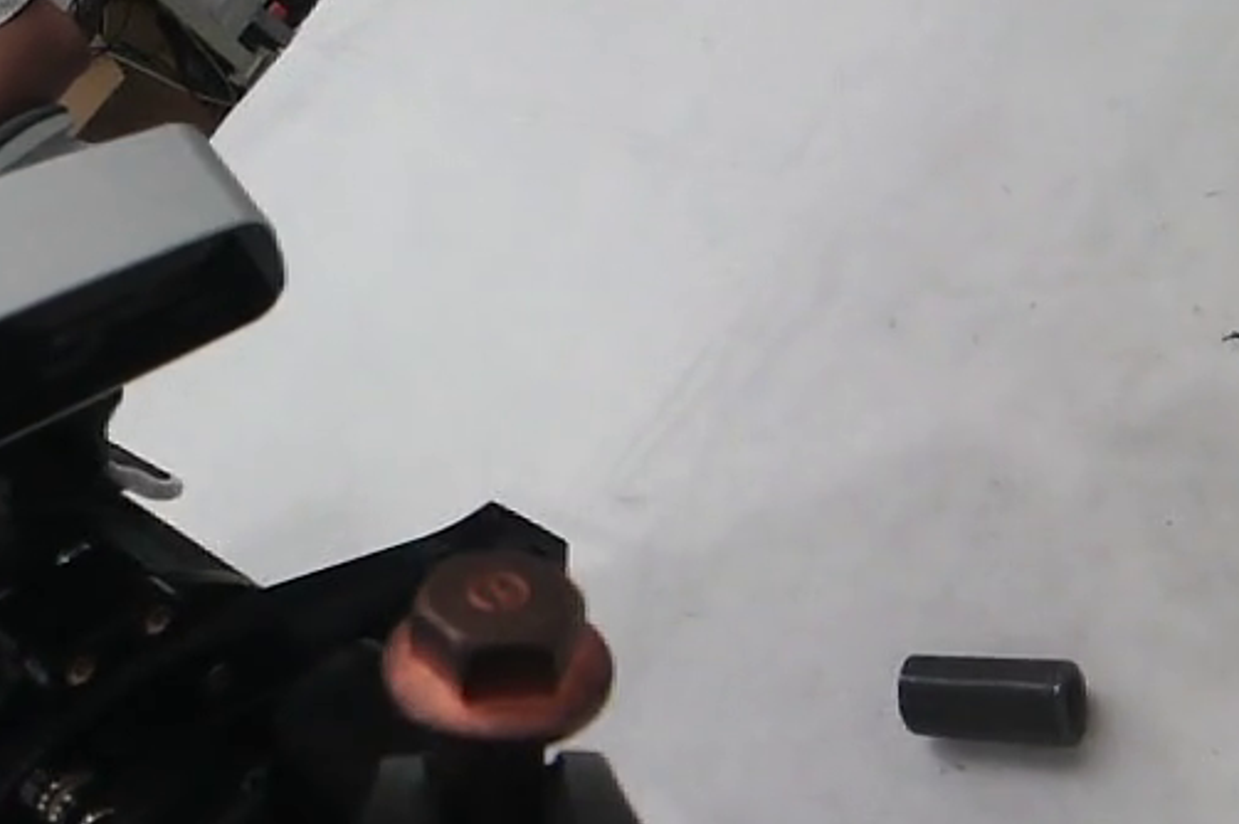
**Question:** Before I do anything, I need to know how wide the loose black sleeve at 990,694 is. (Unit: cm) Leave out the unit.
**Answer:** 1.7

